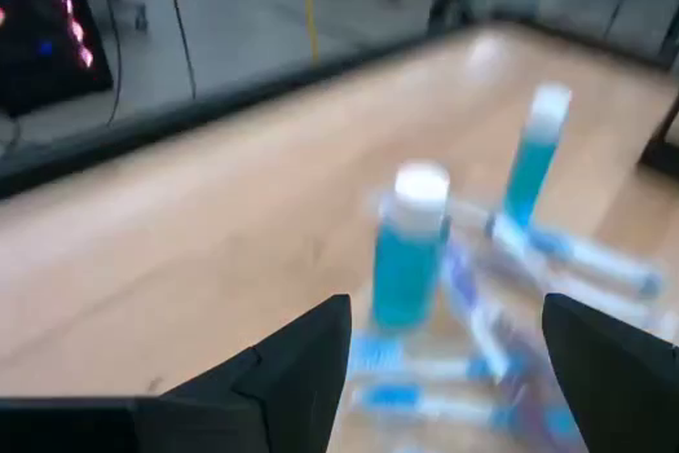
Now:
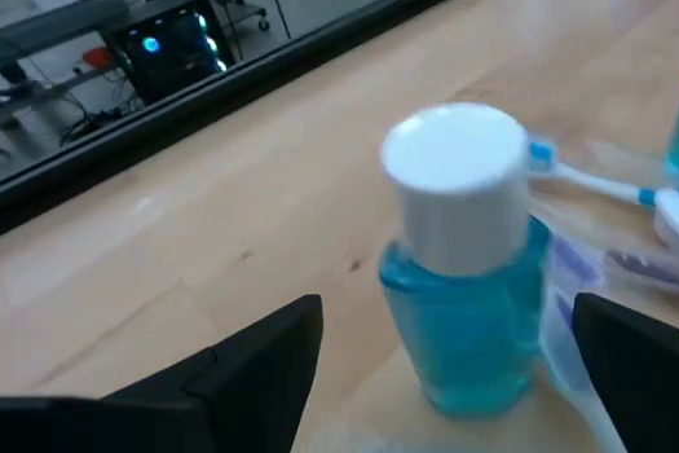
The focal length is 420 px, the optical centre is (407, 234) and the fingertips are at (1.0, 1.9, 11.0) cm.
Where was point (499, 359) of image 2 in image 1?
[419, 293]
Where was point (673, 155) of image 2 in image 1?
[506, 197]
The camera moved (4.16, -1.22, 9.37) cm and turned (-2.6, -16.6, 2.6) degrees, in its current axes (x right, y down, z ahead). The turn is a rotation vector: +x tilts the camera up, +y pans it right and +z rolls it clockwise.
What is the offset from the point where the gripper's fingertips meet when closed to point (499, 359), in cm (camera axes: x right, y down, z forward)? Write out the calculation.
Match in image 1: (419, 293)
Lens distortion: small
Corrected for the turn = (419, 293) rotated by (2.6, 16.6, -2.6) degrees = (547, 273)
Disparity in y = 273 − 359 = -86 px
Pixels from centre = 273 − 234 = 39 px
Depth = (focal length × move down − pixels from centre × move ahead) ÷ disparity = (420 × (-1.22) − 39 × 9.37) ÷ (-86) = (-512.4 − 365.43) ÷ (-86) = -877.83 ÷ (-86) = 10.2 cm
Right of the camera = (x − centre x) × depth ÷ focal length = (499 − 407) × 10.2 ÷ 420 = 2.2 cm
Down from the camera = (y − centre y) × depth ÷ focal length = (359 − 234) × 10.2 ÷ 420 = 3.0 cm
Offset = (right, down, depth) − fingertips = (2.2, 3.0, 10.2) − (1.0, 1.9, 11.0) = (1.2, 1.1, -0.8) cm
Between the fingers? yes
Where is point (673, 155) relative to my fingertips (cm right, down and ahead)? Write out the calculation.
Match in image 1: (506, 197)
Lens distortion: small, but the point shifts too little to triangulate reliably
Depth by eye ≈ 16.9 cm
Right of the camera = (x − centre x) × depth ÷ focal length = (673 − 407) × 16.9 ÷ 420 = 10.7 cm
Down from the camera = (y − centre y) × depth ÷ focal length = (155 − 234) × 16.9 ÷ 420 = -3.2 cm
Offset = (right, down, depth) − fingertips = (10.7, -3.2, 16.9) − (1.0, 1.9, 11.0) = (9.7, -5.1, 5.9) cm
Between the fingers? no
